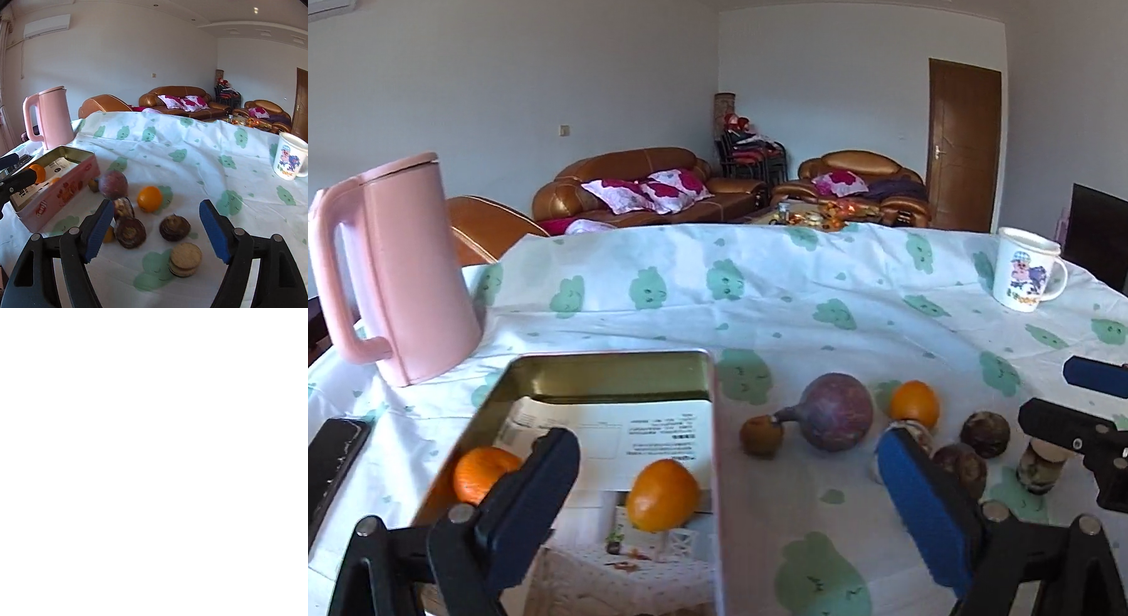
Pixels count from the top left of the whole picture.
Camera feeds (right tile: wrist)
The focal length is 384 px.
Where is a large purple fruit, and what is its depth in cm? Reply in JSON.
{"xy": [833, 409], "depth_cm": 20.9}
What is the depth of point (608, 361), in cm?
25.8
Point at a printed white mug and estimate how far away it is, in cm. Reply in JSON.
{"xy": [1027, 278], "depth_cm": 38.6}
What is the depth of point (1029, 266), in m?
0.377
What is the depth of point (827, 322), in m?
0.389
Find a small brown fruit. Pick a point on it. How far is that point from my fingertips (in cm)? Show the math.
Where the fingertips would meet: pixel (727, 424), depth ≈ 13.1 cm
Small brown fruit: pixel (761, 434), depth ≈ 22.4 cm
Forward = object depth - fingertip depth = 22.4 - 13.1 = 9.3 cm
Right of the fingertips ≈ 2.1 cm
Down from the fingertips ≈ 3.1 cm
Distance = √(forward² + right² + down²) = √(9.3² + 2.1² + 3.1²) = 10.0 cm
